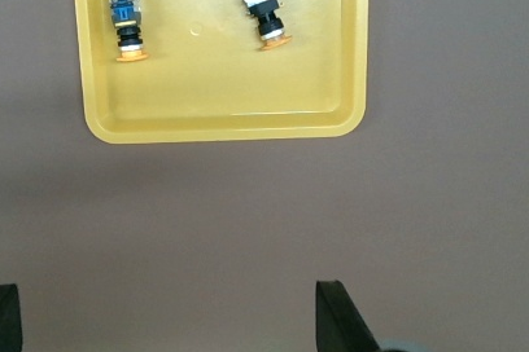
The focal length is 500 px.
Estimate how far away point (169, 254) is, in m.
0.659
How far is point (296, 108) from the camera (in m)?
0.619
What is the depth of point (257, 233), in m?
0.650
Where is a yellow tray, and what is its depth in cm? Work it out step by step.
Position in the image: (94, 119)
Opposite edges: (77, 30), (367, 18)
Apparent size = √((367 − 77)² + (30 − 18)²) = 290 px
Actual size ≈ 33.4 cm
Distance = focal length × actual size ÷ apparent size = 500 × 33.4 ÷ 290 = 57.6 cm
